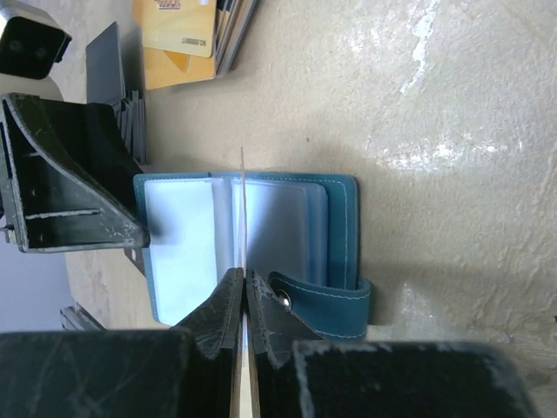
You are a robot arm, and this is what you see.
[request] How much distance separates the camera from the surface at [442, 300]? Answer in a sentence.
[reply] It's roughly 13 cm from the lens.
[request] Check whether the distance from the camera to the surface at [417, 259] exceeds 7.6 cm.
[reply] yes
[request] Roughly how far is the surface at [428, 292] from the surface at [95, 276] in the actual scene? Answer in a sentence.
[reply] It's about 47 cm.
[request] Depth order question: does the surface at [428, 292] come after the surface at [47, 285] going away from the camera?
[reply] no
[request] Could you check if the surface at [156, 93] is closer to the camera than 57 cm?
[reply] yes
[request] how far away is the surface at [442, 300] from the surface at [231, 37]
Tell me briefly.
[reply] roughly 15 cm
